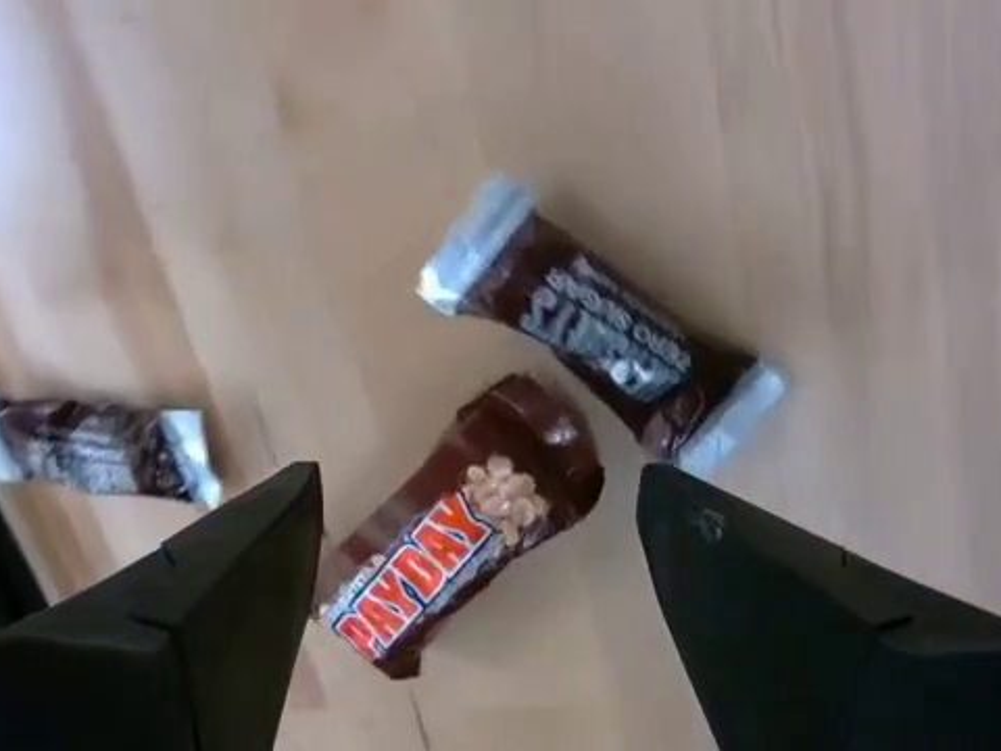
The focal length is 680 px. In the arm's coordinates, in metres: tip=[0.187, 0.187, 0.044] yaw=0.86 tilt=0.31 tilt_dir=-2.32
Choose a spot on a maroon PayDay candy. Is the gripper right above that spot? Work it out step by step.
Maroon PayDay candy: at (455, 528)
Going straight down, the gripper lands at: (536, 401)
Gap right in the picture ≈ -0.015 m
Gap up in the picture ≈ -0.027 m
Picture right, in the arm's axes = (cos(yaw), sin(yaw)) = (cos(0.86), sin(0.86)) = (0.652, 0.758)
Picture up, in the arm's axes = (-sin(yaw), cos(yaw)) = (-0.758, 0.652)
Move = gap right × picture right + gap up × picture up = -0.015 × (0.652, 0.758) + (-0.027) × (-0.758, 0.652) = (0.011, -0.029) m
New position = tip + move = (0.187, 0.187) + (0.011, -0.029) = (0.198, 0.158) m
Length of the move = √(0.011² + (-0.029)²) = 0.031 m
Lined up (within 0.02 m)? 0.031 ≥ 0.02, so no
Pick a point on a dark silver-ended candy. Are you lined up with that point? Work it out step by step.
Dark silver-ended candy: at (603, 324)
Going straight down, the gripper lands at: (536, 401)
Gap right in the picture ≈ 0.014 m
Gap up in the picture ≈ 0.020 m
Picture right, in the arm's axes = (cos(yaw), sin(yaw)) = (cos(0.86), sin(0.86)) = (0.652, 0.758)
Picture up, in the arm's axes = (-sin(yaw), cos(yaw)) = (-0.758, 0.652)
Move = gap right × picture right + gap up × picture up = 0.014 × (0.652, 0.758) + 0.020 × (-0.758, 0.652) = (-0.006, 0.024) m
New position = tip + move = (0.187, 0.187) + (-0.006, 0.024) = (0.181, 0.211) m
Length of the move = √((-0.006)² + 0.024²) = 0.025 m
Lined up (within 0.02 m)? 0.025 ≥ 0.02, so no
